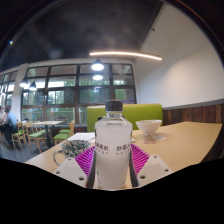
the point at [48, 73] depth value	238 centimetres
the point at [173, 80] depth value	107 centimetres
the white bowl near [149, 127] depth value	54 centimetres
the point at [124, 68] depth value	294 centimetres
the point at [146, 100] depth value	213 centimetres
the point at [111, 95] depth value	287 centimetres
